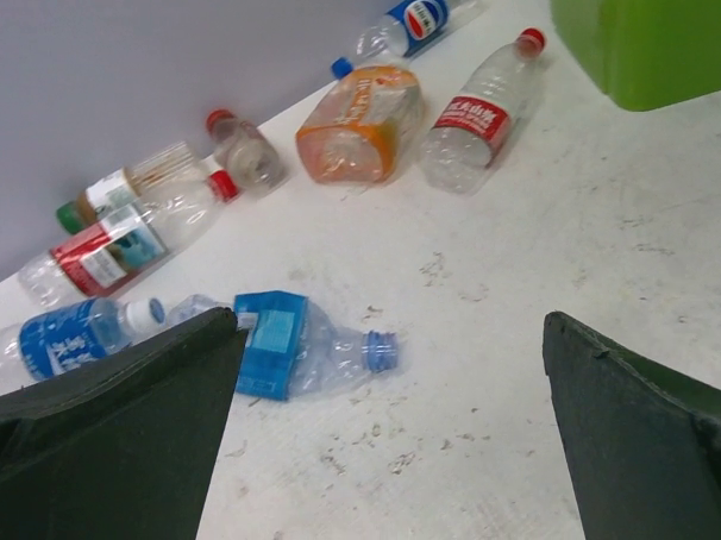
Compared with panning left, does panning the camera right carry less or more chance of the bottle at 474,124 blocking the middle of the view? Format: JSON
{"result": "more"}

If the image is covered over from the bottom upward, is the white cap at 144,311 hidden before the bottle at 474,124? Format: JSON
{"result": "yes"}

From the camera's view, which of right or left makes the statement 'the white cap at 144,311 lies to the ___ of the bottle at 474,124' true? Format: JSON
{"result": "left"}

If a crop mistakenly cut the part of the lime-green bin at 674,33 out of the photo, which half was kept, left or right? Format: JSON
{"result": "left"}

